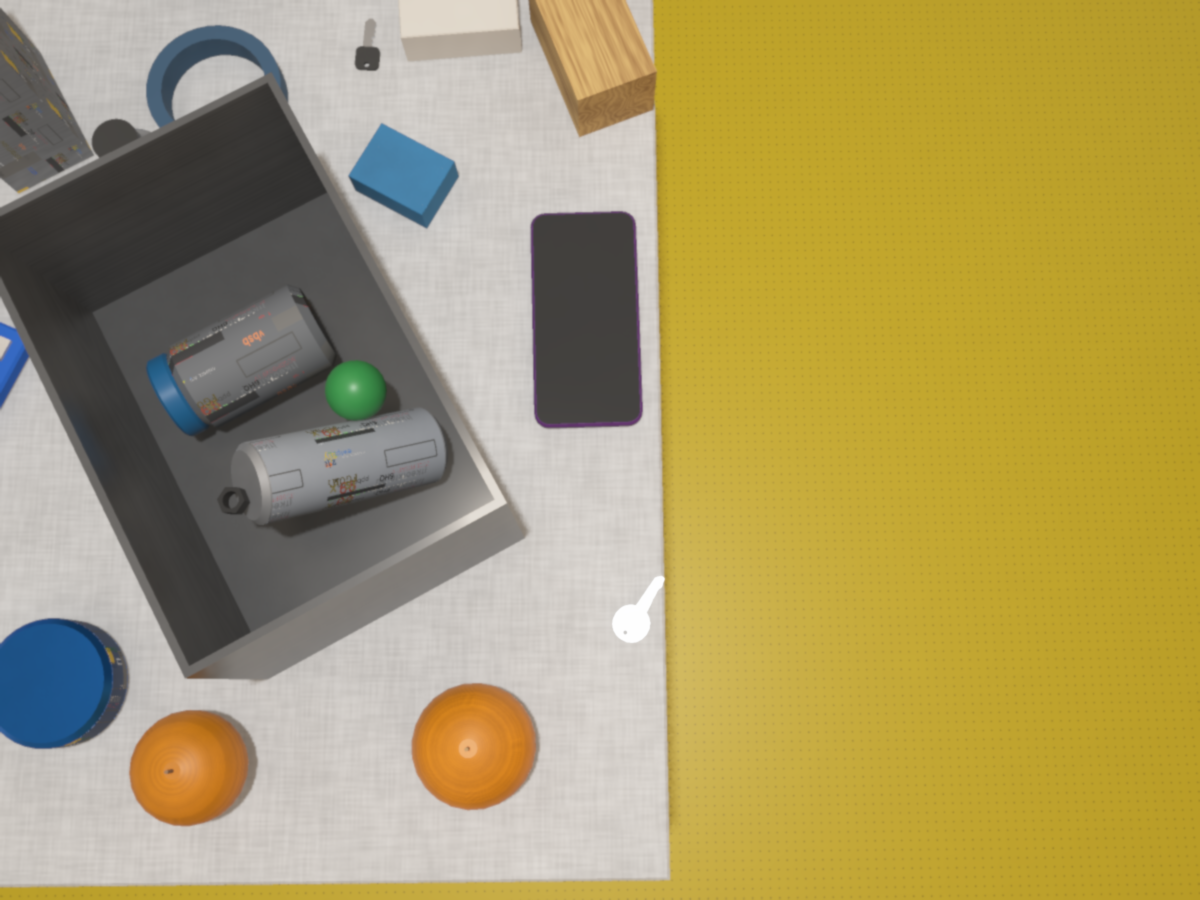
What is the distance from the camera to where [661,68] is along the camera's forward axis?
5.924 ft

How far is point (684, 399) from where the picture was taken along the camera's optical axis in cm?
171.1

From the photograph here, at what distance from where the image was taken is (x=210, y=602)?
2.559ft

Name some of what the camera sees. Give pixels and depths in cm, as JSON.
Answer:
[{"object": "jar", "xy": [241, 361], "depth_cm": 81.1}, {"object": "block", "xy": [404, 175], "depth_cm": 87.6}]

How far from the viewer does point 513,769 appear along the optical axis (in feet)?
2.510

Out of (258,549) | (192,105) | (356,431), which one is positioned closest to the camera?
(356,431)

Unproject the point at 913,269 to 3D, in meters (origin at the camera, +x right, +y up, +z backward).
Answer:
(0.448, 0.258, -1.747)

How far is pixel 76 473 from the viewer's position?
33.99 inches

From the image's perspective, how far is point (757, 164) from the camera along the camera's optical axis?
1777 mm

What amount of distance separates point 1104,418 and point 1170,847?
1.888ft

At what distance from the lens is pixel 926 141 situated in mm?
1784

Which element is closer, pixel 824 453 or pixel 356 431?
pixel 356 431

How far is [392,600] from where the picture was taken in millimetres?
800

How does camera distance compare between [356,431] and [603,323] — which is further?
[603,323]

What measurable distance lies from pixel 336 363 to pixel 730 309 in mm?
949

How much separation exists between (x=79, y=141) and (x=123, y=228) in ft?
0.426

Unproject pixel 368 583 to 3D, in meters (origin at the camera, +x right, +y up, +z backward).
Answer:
(-0.131, -0.076, -0.694)

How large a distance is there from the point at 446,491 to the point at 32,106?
38.0 centimetres
